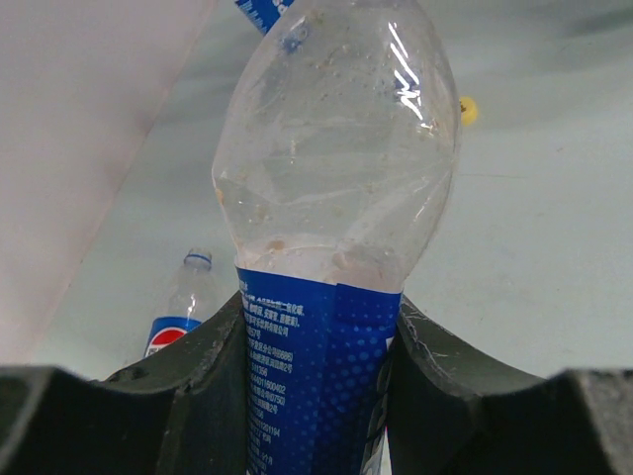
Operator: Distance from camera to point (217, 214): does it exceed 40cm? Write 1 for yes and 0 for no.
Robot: 1
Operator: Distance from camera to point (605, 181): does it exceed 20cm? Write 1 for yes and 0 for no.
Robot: 1
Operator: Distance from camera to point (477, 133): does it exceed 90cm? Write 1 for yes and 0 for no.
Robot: 0
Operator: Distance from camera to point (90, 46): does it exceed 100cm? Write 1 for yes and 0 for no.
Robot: 0
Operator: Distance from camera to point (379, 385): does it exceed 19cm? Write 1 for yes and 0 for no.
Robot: 0
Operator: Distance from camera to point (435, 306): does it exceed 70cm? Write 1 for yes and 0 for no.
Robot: 0
